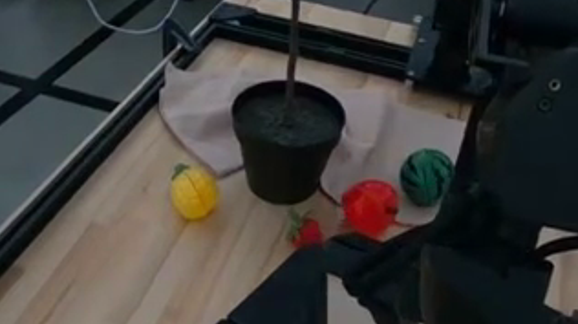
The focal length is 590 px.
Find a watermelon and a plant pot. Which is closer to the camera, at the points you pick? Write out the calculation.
Watermelon: pixel (425, 172), depth ≈ 64.9 cm
Plant pot: pixel (288, 145), depth ≈ 58.8 cm
Depths: 58.8 < 64.9
Answer: plant pot
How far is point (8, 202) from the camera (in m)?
1.724
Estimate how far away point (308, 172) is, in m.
0.630
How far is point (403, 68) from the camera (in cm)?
88.5
